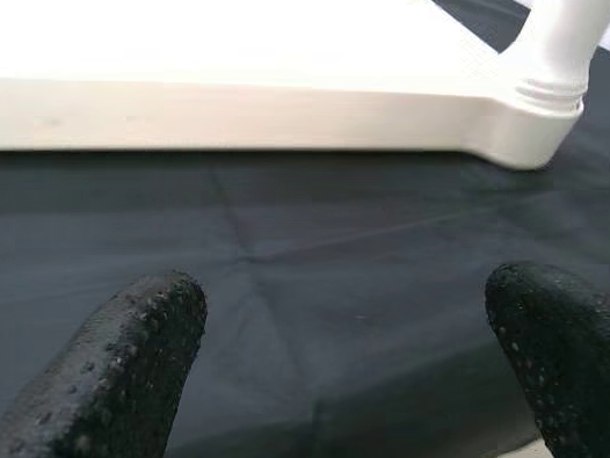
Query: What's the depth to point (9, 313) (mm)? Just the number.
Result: 152
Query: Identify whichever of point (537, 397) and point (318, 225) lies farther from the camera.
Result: point (318, 225)
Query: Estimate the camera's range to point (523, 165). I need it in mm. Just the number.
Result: 289
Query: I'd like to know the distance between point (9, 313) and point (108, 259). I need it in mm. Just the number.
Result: 37
